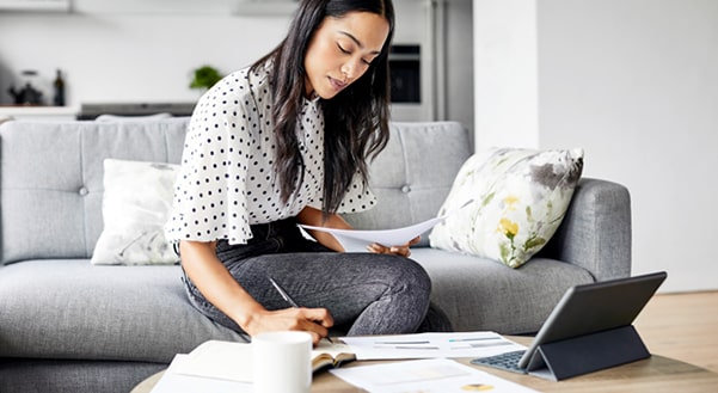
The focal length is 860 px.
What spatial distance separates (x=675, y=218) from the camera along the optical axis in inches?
175

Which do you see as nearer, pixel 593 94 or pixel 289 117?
pixel 289 117

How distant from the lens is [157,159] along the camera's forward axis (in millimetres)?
2656

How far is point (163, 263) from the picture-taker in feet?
8.01

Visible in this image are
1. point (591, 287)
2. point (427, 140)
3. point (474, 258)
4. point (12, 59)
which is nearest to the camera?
point (591, 287)

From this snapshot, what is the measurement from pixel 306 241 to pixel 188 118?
0.93 meters

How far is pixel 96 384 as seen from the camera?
1.96 m

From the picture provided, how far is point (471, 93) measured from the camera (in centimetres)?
671

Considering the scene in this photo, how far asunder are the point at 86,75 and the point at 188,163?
4.96 meters

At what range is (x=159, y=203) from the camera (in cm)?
248

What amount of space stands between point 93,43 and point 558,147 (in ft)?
11.8

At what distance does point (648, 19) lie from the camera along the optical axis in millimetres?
4402

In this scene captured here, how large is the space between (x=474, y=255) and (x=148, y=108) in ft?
13.8

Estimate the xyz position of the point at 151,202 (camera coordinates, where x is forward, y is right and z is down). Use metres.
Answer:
(2.47, -0.60, 0.02)

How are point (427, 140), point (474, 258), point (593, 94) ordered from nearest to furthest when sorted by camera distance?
point (474, 258)
point (427, 140)
point (593, 94)

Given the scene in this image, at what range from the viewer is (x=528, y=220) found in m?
2.36

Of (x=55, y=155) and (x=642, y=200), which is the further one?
(x=642, y=200)

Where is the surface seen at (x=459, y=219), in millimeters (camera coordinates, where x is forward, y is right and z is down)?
(2537, 296, 67)

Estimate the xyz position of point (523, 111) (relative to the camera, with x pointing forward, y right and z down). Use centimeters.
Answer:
(450, 86, -44)

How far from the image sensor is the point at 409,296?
5.60 feet

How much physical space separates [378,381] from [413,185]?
1725mm

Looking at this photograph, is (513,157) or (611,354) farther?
(513,157)

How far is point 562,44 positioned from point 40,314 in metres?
3.15
